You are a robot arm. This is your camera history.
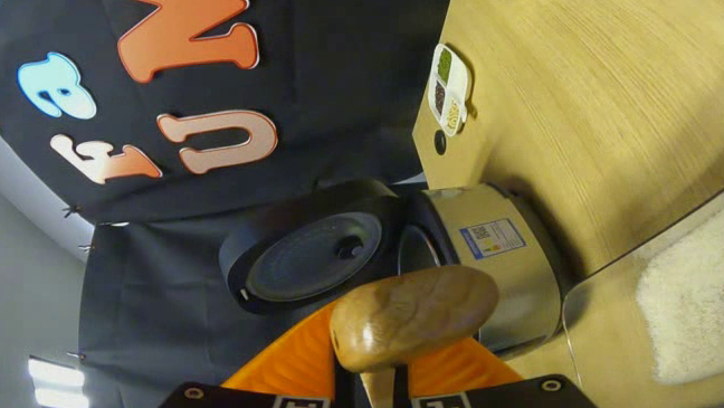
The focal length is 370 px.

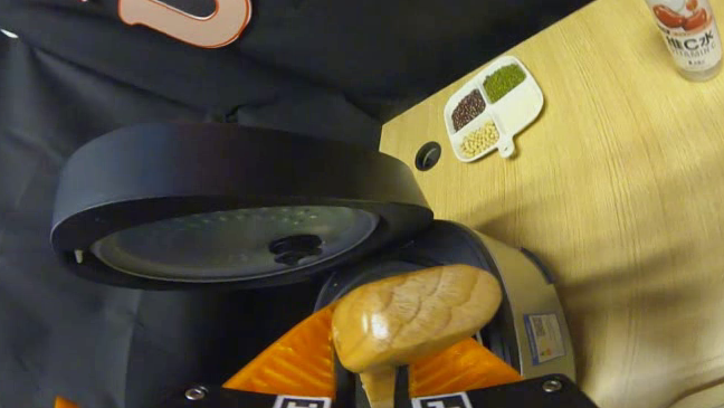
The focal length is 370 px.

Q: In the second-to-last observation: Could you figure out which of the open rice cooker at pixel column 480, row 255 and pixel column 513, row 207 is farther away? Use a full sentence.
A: Given the open rice cooker at pixel column 480, row 255 and pixel column 513, row 207, the farther one from the lens is pixel column 513, row 207.
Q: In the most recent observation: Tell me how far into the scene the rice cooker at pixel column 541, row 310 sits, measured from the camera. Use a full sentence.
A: From the lens, the rice cooker at pixel column 541, row 310 is about 8.6 inches away.
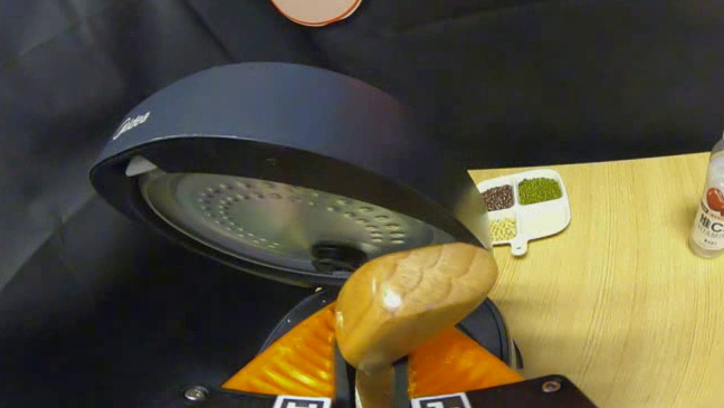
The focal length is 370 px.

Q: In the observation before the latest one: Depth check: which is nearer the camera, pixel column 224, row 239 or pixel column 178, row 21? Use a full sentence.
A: Looking at pixel column 224, row 239 and pixel column 178, row 21, what sits nearer the lens is pixel column 224, row 239.
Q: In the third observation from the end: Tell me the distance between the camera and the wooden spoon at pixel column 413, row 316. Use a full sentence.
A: The distance from the camera to the wooden spoon at pixel column 413, row 316 is 4.0 inches.
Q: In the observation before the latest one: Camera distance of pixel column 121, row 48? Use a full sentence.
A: Measured from the camera, pixel column 121, row 48 is 25.2 inches away.
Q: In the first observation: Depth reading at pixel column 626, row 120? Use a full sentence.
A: Pixel column 626, row 120 appears at a camera distance of 10.6 inches.
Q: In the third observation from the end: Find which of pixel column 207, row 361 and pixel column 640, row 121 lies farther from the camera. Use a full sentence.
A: For pixel column 207, row 361 versus pixel column 640, row 121, the deeper object is pixel column 207, row 361.
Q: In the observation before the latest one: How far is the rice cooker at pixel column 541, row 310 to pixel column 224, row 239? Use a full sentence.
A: A string stretched from the rice cooker at pixel column 541, row 310 to pixel column 224, row 239 would measure 8.8 inches.
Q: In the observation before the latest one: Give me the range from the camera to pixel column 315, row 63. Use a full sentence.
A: Relative to the camera, pixel column 315, row 63 sits at a depth of 27.1 inches.
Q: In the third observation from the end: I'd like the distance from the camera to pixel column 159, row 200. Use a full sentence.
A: By my estimate, pixel column 159, row 200 is 42.9 inches from the camera.
